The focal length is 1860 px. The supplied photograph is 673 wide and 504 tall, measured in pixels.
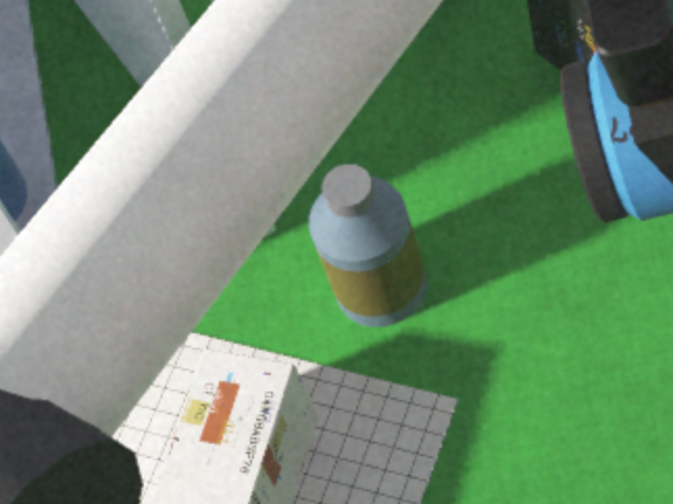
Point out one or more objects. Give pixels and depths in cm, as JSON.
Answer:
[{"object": "box", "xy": [228, 480], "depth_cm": 109.5}]

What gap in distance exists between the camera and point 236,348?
48.37 inches

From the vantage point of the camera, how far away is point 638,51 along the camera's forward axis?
737 mm

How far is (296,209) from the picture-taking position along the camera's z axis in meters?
1.276

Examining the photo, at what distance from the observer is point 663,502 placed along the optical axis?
112.2 cm

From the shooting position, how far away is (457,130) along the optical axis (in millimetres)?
1285
